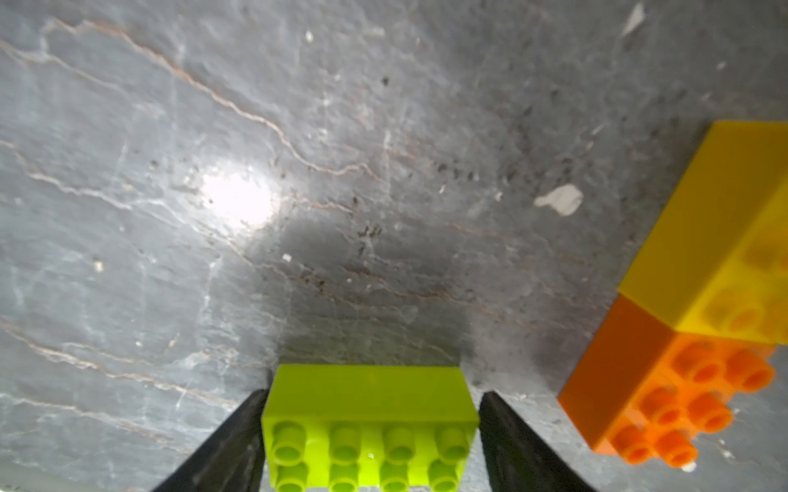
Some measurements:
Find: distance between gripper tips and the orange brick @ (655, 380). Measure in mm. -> 82mm
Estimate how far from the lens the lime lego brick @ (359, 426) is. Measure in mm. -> 80mm
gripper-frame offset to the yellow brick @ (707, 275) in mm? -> right 80mm, up 51mm, back 4mm
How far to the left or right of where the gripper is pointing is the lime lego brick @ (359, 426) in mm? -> left 7mm
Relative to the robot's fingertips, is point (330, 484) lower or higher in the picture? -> lower
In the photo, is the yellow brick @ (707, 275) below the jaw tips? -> no
